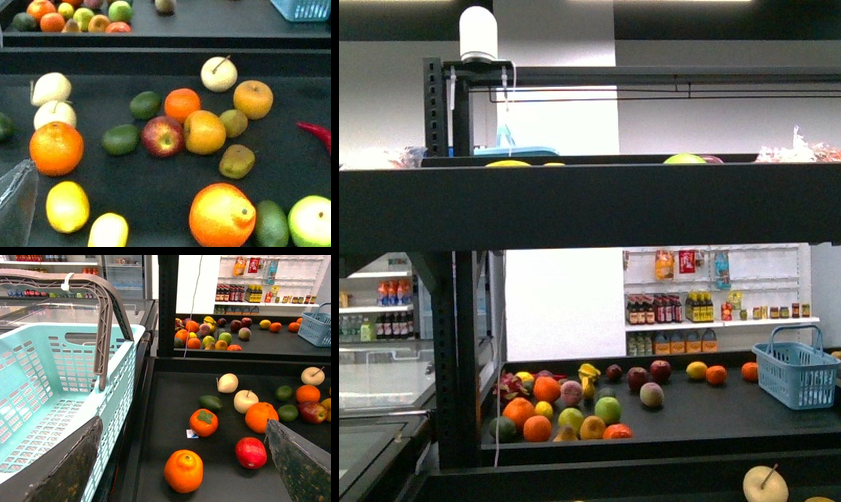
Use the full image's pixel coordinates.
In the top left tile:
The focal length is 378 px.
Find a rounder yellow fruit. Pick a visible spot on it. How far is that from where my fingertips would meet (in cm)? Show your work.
Where the fingertips would meet: pixel (186, 175), depth ≈ 10.0 cm
Rounder yellow fruit: pixel (69, 206), depth ≈ 56.8 cm
Forward = object depth − fingertip depth = 56.8 − 10.0 = 46.8 cm
Right of the fingertips ≈ -14.0 cm
Down from the fingertips ≈ 15.2 cm
Straight-line distance = √(forward² + right² + down²) = √(46.8² + (-14.0)² + 15.2²) = 51.2 cm
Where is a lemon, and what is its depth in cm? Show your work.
Location: (107, 238)
Edge pixels: (89, 235), (126, 243)
Apparent size = √((126 − 89)² + (243 − 235)²) = 38 px
True size ≈ 5.4 cm
Distance from the camera = focal length × true size / apparent size = 378 × 5.4 / 38 = 53.7 cm
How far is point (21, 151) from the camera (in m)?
0.745
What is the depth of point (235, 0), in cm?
150.4
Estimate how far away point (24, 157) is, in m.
0.729
